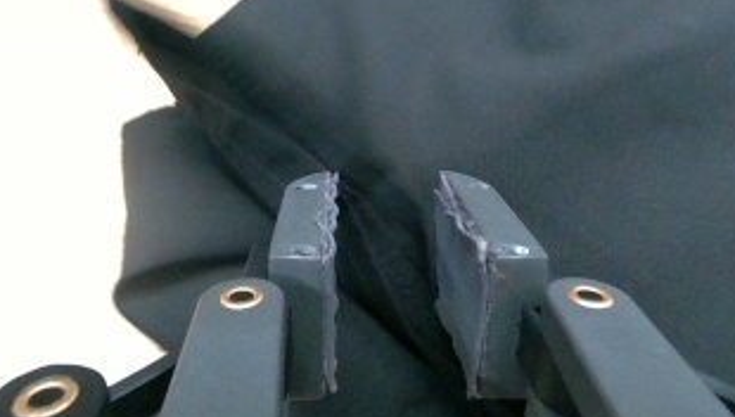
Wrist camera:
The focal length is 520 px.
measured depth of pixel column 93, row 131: 0.175 m.
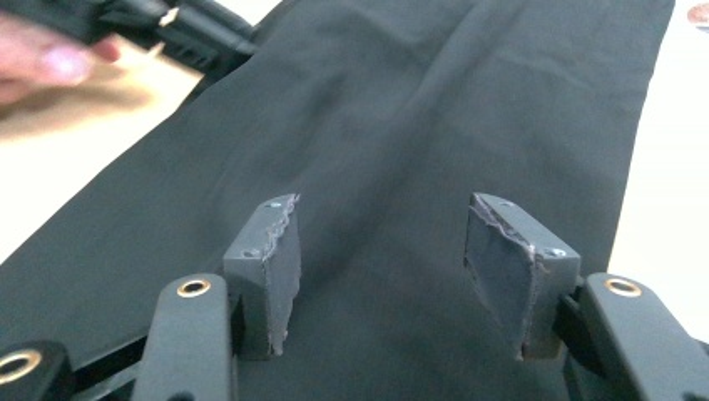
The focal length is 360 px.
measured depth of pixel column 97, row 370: 0.062 m.
